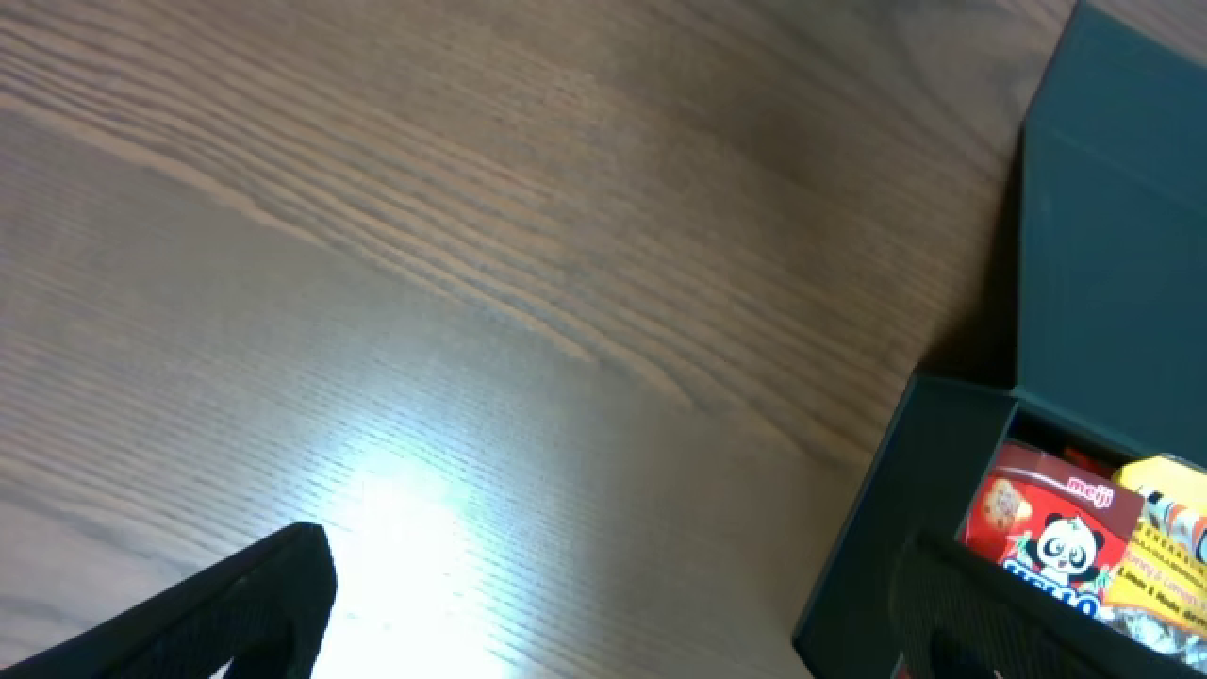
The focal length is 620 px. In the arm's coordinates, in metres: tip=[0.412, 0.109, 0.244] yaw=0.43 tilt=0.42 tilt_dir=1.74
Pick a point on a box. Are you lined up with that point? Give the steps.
Box: at (1104, 395)
Going straight down, the gripper lands at: (555, 379)
Offset right in the image ≈ 0.268 m
Offset up in the image ≈ -0.001 m
Image right, in the arm's axes = (cos(yaw), sin(yaw)) = (cos(0.43), sin(0.43)) = (0.909, 0.417)
Image up, in the arm's axes = (-sin(yaw), cos(yaw)) = (-0.417, 0.909)
Move = offset right * image right + offset up * image up = 0.268 * (0.909, 0.417) + (-0.001) * (-0.417, 0.909) = (0.244, 0.111) m
New position = tip + move = (0.412, 0.109) + (0.244, 0.111) = (0.656, 0.220) m
Distance to move = sqrt(0.244^2 + 0.111^2) = 0.268 m
Lined up (within 0.02 m)? 0.268 >= 0.02, so no
